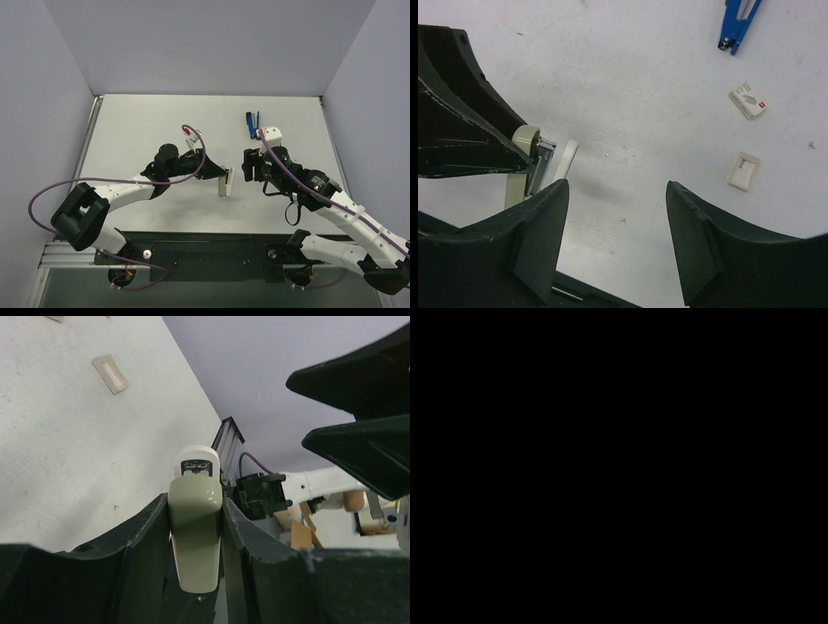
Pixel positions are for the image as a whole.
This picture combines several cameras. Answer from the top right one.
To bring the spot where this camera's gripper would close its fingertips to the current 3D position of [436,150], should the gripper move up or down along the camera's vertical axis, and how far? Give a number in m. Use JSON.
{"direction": "up", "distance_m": 0.021}

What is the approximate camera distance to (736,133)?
39.7 centimetres

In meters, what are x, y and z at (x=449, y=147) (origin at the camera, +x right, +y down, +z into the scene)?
(-0.126, -0.004, 0.182)

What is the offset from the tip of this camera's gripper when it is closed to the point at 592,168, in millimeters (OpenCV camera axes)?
(-43, 6, 254)

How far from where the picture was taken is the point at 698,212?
0.093m

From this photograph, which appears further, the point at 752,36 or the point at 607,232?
the point at 752,36

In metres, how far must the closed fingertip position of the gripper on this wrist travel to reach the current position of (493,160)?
0.106

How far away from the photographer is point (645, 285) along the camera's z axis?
0.371 m

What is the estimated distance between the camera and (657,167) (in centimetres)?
39.7

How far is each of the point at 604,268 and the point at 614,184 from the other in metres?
0.127

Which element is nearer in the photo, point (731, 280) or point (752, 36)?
point (731, 280)

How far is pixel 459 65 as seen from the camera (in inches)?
7.93

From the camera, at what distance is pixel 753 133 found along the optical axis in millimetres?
395

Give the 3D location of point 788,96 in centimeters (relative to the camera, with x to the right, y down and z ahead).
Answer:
(26.8, -9.0, 40.0)

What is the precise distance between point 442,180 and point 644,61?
0.394 meters

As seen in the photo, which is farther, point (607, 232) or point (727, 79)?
point (727, 79)

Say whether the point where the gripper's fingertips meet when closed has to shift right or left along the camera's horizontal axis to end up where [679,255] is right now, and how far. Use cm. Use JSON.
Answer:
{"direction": "right", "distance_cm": 3.0}

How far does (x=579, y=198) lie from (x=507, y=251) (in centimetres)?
33.3

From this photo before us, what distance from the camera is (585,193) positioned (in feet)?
1.304

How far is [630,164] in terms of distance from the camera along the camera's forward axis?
1.312ft

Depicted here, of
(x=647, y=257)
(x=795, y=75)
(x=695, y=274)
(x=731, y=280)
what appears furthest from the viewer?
(x=795, y=75)

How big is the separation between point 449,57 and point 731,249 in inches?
9.29

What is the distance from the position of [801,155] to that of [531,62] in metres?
0.468

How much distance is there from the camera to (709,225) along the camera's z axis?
8.0 centimetres

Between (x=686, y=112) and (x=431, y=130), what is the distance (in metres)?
0.337

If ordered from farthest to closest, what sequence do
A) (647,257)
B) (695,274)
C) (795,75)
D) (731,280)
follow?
(795,75)
(647,257)
(695,274)
(731,280)

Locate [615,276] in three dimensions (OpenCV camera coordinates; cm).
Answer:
(-0.9, 18.4, 37.6)
